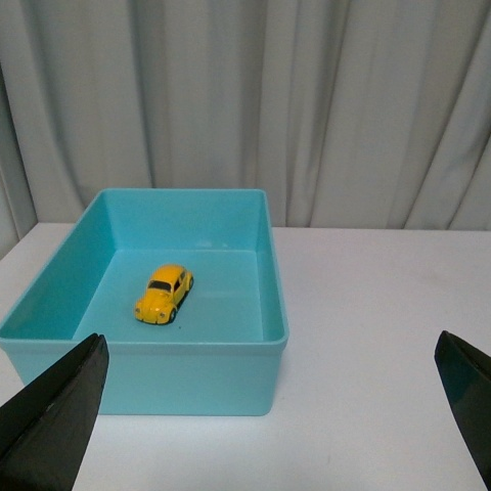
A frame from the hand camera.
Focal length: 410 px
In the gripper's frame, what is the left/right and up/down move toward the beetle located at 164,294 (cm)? 8 centimeters left; 21 centimeters down
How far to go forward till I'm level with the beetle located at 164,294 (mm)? 303 millimeters
